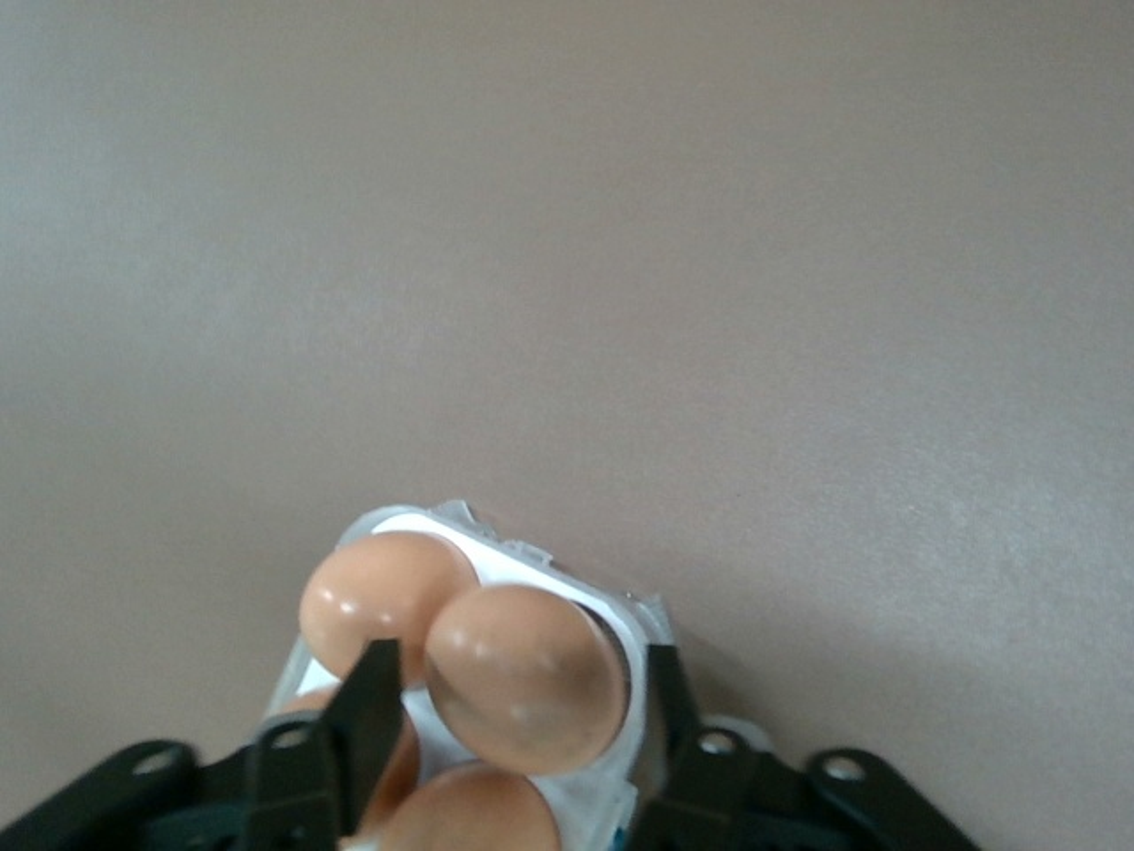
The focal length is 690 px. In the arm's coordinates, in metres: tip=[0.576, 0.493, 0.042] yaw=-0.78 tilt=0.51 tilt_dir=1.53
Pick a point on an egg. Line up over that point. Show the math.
Egg: at (525, 671)
Where the gripper would land: (526, 678)
Error right in the image ≈ 0.009 m
Error up in the image ≈ 0.004 m
Image right, in the arm's axes = (cos(yaw), sin(yaw)) = (cos(-0.78), sin(-0.78)) = (0.711, -0.703)
Image up, in the arm's axes = (-sin(yaw), cos(yaw)) = (0.703, 0.711)
Move = error right × image right + error up × image up = 0.009 × (0.711, -0.703) + 0.004 × (0.703, 0.711) = (0.009, -0.003) m
Target = tip + move = (0.576, 0.493) + (0.009, -0.003) = (0.585, 0.490) m
Distance to move = √(0.009² + (-0.003)²) = 0.009 m
Already lined up (within 0.02 m)? 0.009 < 0.02, so yes
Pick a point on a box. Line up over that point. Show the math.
Box: at (532, 561)
Where the gripper would land: (526, 678)
Error right in the image ≈ -0.006 m
Error up in the image ≈ 0.029 m
Image right, in the arm's axes = (cos(yaw), sin(yaw)) = (cos(-0.78), sin(-0.78)) = (0.711, -0.703)
Image up, in the arm's axes = (-sin(yaw), cos(yaw)) = (0.703, 0.711)
Move = error right × image right + error up × image up = -0.006 × (0.711, -0.703) + 0.029 × (0.703, 0.711) = (0.016, 0.025) m
Target = tip + move = (0.576, 0.493) + (0.016, 0.025) = (0.592, 0.518) m
Distance to move = √(0.016² + 0.025²) = 0.030 m
Already lined up (within 0.02 m)? 0.030 ≥ 0.02, so no
